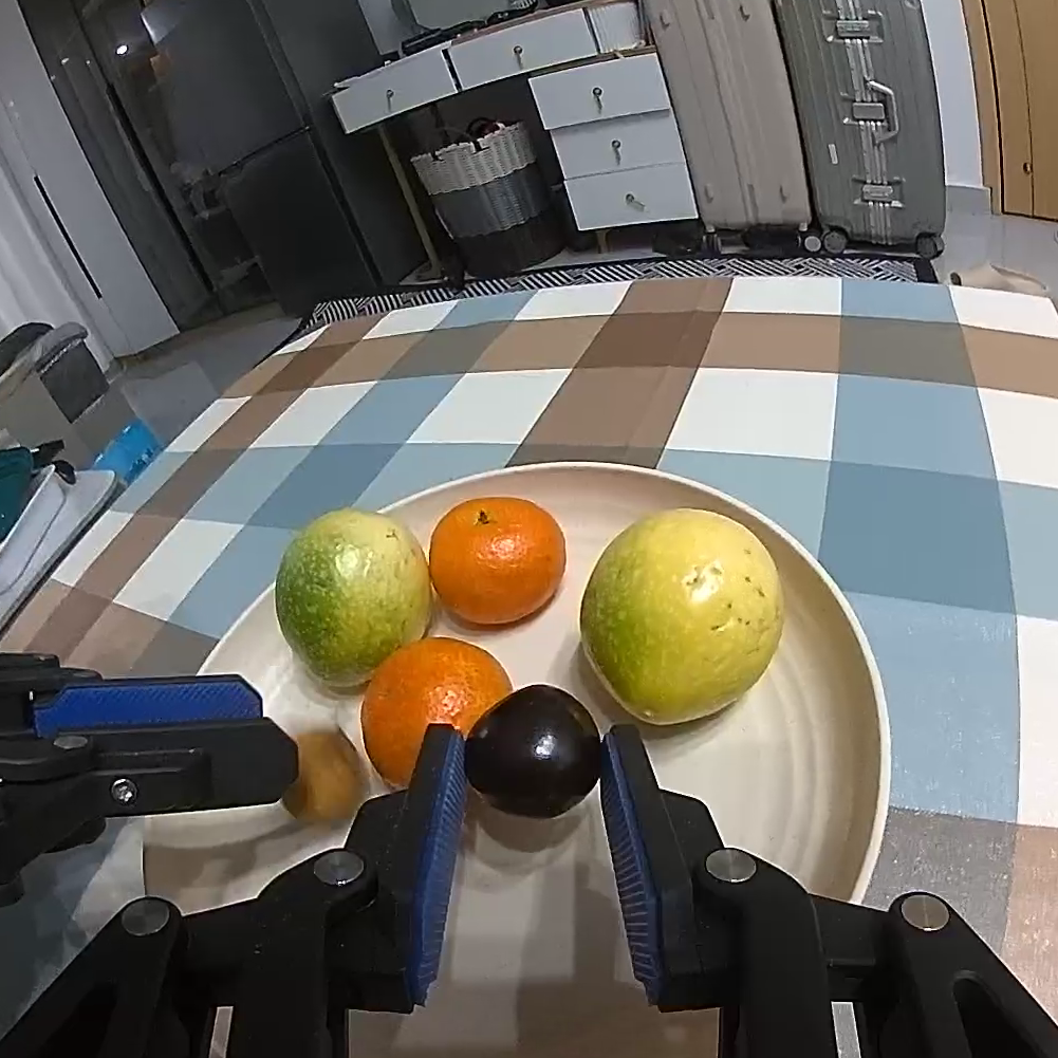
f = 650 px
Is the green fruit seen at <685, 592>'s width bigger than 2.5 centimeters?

Yes.

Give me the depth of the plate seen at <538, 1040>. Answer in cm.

11.8 centimeters.

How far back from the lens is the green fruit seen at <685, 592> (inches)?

5.6 inches, roughly.

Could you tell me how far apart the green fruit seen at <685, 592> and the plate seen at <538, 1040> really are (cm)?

Looks like 10.7 centimeters.

